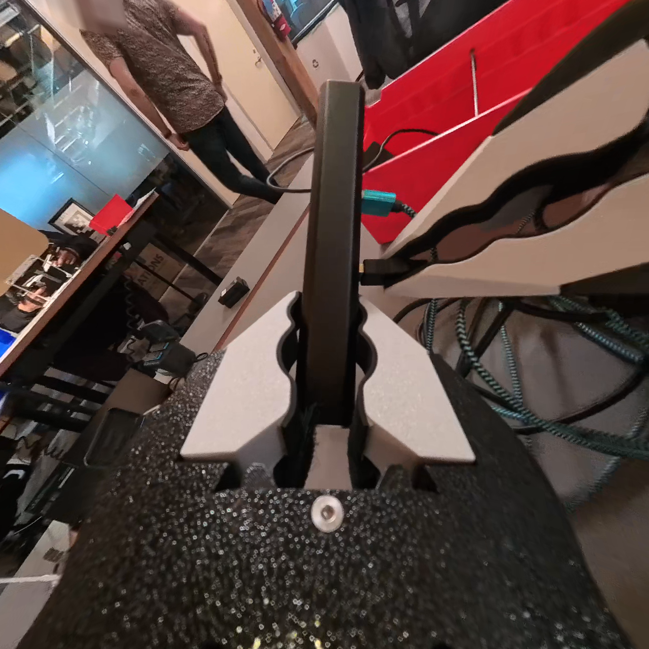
Determine the distance from the table at pixel (253, 267) to the black hub at pixel (335, 228). Roughly 49.0 cm.
Please determine whether the black hub at pixel (335, 228) is closer to the camera than the table at pixel (253, 267). Yes.
I'd like to know the distance between the teal plug at pixel (377, 202) and pixel (77, 70). Roughly 443.0 cm.
